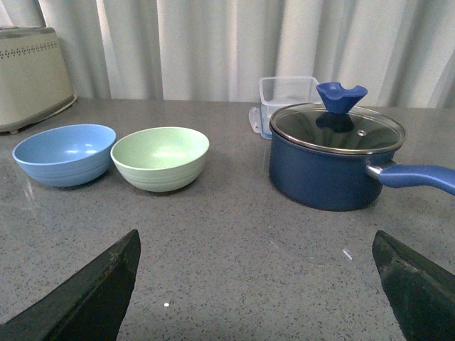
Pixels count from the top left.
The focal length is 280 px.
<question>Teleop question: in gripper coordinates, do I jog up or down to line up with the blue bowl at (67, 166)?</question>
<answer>In the tool frame, pointing straight at the blue bowl at (67, 166) requires the gripper to move down.</answer>
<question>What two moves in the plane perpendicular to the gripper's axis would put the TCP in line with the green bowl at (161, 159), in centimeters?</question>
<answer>You'd move 11.5 centimeters to the left and 13.7 centimeters down.</answer>
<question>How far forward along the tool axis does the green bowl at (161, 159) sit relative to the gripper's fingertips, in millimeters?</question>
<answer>Approx. 327 millimeters.</answer>
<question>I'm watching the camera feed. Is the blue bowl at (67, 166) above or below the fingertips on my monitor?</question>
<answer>The blue bowl at (67, 166) appears above the fingertips in the image.</answer>
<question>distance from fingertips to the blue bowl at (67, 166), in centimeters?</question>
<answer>33.4 centimeters away.</answer>
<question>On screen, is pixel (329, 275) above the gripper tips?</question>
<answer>No.</answer>
